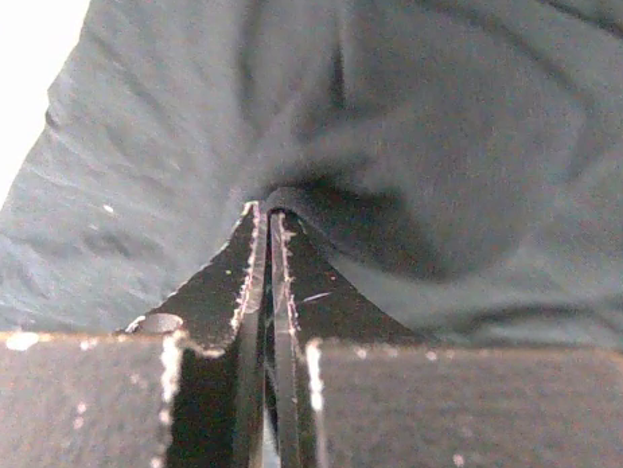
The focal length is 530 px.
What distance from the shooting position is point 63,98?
0.207 m

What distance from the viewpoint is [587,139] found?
13.3cm

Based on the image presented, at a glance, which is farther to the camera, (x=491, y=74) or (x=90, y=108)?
(x=90, y=108)

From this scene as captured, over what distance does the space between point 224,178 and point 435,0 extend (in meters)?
0.106

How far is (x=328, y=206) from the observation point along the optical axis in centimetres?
18.9

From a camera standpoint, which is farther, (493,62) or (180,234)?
(180,234)

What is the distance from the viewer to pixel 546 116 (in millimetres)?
139

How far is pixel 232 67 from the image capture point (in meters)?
0.172

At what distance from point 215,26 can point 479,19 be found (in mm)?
83

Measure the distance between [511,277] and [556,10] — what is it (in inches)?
3.44

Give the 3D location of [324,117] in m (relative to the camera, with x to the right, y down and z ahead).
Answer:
(0.005, -0.038, 0.167)

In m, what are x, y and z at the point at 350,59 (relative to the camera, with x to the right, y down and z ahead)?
(0.012, -0.051, 0.148)

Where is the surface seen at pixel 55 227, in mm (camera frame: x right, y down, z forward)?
(-152, -3, 293)

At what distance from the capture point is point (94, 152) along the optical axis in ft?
0.719

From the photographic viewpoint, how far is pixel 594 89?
12.6cm

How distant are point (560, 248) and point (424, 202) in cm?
4.5

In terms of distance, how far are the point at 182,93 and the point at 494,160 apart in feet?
0.370

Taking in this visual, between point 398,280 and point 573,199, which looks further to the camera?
point 398,280

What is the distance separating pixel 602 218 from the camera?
137 mm

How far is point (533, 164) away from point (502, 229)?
0.099 feet

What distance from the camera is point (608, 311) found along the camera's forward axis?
156mm
